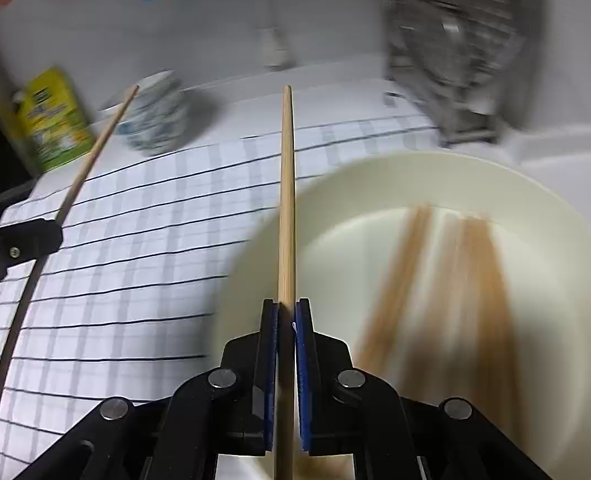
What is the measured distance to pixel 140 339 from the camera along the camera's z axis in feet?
0.921

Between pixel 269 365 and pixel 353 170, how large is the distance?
0.211 meters

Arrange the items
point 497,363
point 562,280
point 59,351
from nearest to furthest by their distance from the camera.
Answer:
1. point 497,363
2. point 562,280
3. point 59,351

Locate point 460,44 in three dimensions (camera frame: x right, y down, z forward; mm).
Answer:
(178, -206, 290)

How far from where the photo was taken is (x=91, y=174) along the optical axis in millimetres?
478

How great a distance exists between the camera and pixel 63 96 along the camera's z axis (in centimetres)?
45.8

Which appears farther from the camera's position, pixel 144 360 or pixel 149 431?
pixel 144 360

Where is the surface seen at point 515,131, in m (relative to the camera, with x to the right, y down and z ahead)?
(0.269, -0.130, 0.340)

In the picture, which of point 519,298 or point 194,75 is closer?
point 519,298

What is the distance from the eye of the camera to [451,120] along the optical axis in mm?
361

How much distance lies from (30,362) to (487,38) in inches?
23.14

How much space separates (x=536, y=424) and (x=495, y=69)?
0.309 meters

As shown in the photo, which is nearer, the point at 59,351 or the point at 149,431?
the point at 149,431

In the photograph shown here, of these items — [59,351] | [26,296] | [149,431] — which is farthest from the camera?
[59,351]

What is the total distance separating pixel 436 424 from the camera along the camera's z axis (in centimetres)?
6.8

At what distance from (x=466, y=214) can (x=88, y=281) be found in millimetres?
398

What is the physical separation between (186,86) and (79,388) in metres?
0.476

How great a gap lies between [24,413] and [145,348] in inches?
6.65

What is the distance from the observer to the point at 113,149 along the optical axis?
0.513m

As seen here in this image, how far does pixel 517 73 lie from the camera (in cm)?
30.4

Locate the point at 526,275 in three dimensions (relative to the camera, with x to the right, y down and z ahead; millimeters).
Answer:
(194, 30, 239)

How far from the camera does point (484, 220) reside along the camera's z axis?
27.5 cm

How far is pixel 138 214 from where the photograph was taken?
15.24 inches
